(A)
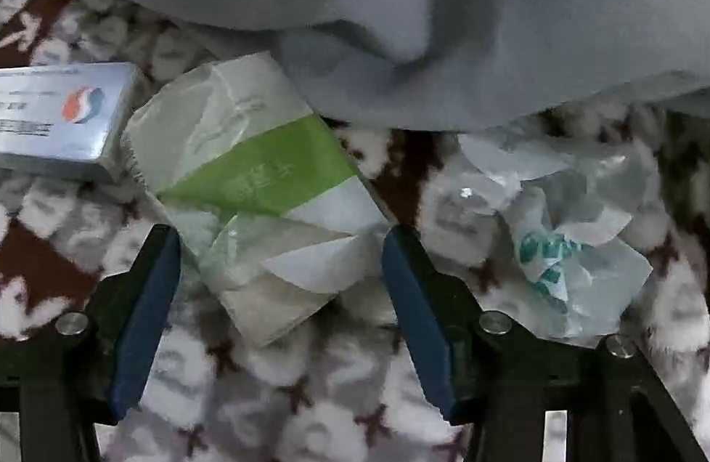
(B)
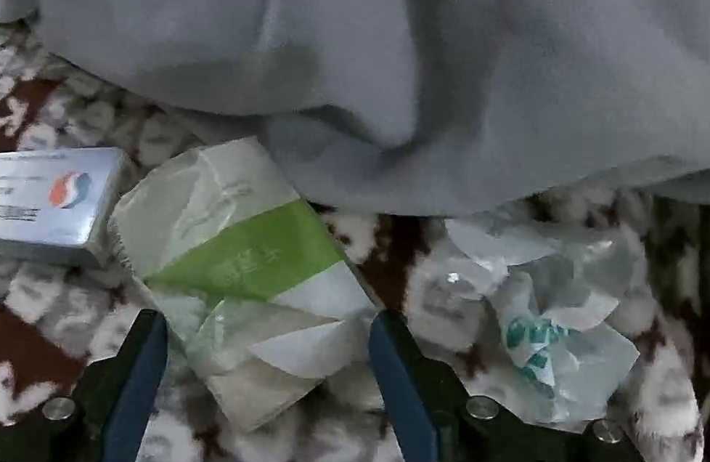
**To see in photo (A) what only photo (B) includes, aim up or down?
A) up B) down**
A

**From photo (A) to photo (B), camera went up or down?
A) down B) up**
B

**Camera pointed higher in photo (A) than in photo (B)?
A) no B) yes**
A

